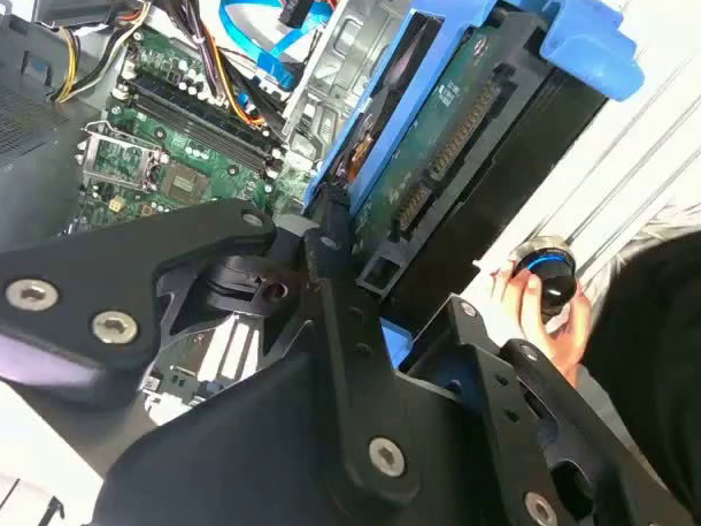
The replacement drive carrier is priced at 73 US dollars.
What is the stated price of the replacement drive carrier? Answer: The replacement drive carrier is priced at 73 US dollars.
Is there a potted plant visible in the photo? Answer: No, there is not.
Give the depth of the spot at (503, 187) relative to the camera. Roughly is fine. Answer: 11 centimetres
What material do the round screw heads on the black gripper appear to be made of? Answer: Silver-coloured metal
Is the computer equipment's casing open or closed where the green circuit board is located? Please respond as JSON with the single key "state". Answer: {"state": "open"}
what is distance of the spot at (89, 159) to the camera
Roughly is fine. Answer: 42 centimetres
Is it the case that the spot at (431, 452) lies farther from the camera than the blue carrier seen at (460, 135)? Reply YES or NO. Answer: NO
